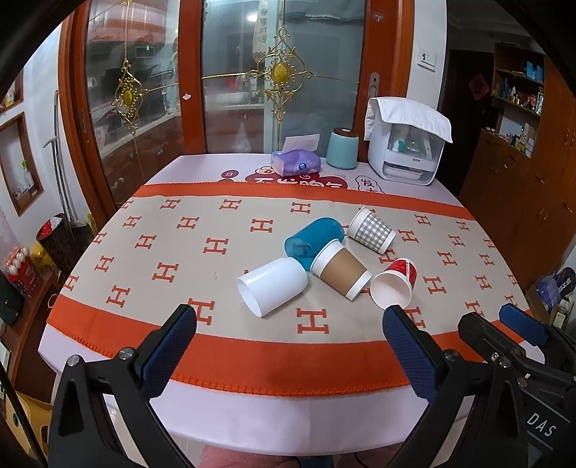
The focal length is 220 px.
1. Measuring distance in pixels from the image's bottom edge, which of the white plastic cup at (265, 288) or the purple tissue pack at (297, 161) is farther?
The purple tissue pack
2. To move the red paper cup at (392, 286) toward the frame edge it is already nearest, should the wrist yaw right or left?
Left
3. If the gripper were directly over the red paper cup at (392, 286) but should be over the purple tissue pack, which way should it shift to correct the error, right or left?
Left
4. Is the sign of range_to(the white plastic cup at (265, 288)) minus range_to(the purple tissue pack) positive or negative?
Negative
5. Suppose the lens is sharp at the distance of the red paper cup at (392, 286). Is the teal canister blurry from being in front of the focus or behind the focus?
Behind the focus
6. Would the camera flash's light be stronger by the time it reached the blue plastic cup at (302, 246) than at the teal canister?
Yes
